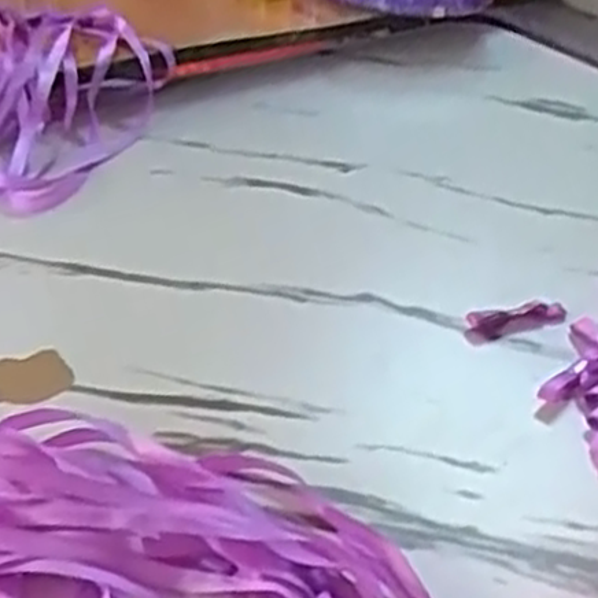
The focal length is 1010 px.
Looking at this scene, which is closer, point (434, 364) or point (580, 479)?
point (580, 479)

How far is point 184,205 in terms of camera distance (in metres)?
0.761

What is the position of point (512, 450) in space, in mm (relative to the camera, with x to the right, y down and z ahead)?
(112, 79, 521)

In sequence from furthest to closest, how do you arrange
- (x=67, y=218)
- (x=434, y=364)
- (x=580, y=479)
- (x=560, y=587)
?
(x=67, y=218) > (x=434, y=364) > (x=580, y=479) > (x=560, y=587)

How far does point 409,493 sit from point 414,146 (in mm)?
512

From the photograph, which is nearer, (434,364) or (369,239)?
(434,364)

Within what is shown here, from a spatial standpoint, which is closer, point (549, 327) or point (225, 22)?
point (549, 327)

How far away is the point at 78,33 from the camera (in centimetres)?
88.6

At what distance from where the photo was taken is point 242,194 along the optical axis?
0.774 m

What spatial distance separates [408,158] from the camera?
3.086 feet

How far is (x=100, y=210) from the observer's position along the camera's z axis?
0.738 metres

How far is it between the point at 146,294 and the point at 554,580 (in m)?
0.321

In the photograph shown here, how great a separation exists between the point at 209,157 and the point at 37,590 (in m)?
0.459

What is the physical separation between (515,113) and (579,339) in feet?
1.319

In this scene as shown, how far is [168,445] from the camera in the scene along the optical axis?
51.1cm

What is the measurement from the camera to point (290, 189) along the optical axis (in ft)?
2.541

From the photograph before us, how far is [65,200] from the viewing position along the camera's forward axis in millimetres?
752

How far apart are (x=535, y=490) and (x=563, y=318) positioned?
164 mm

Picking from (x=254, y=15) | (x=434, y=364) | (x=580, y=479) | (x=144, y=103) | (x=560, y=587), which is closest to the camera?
(x=560, y=587)

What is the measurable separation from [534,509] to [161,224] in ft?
1.222

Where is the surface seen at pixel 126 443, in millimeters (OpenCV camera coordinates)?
(-85, 72, 501)

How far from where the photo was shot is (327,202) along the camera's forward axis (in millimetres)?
755

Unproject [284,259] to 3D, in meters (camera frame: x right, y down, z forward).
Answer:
(-0.010, -0.028, 0.742)
